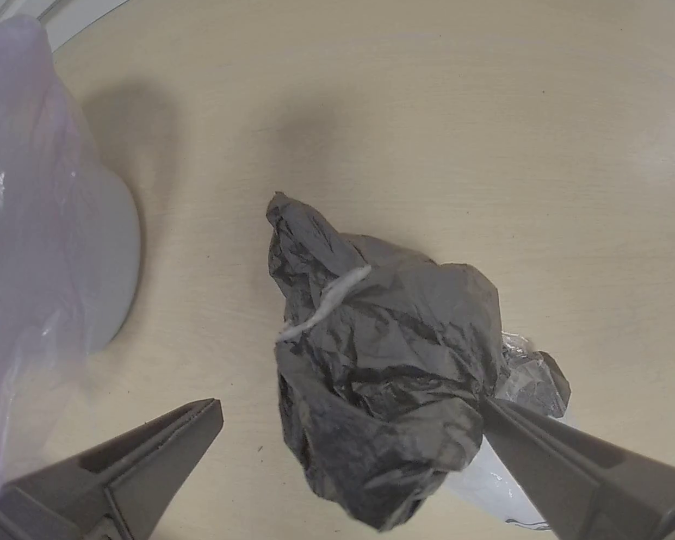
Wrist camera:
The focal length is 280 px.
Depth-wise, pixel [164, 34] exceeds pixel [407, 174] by six centimetres.
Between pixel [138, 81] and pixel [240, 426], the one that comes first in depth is pixel [240, 426].
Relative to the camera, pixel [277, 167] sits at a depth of nineteen centimetres.
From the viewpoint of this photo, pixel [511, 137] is seventeen centimetres away.
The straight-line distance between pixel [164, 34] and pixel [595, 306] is forty-nine centimetres.
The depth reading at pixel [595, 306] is fifteen centimetres.
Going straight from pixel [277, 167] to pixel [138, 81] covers twenty-three centimetres.
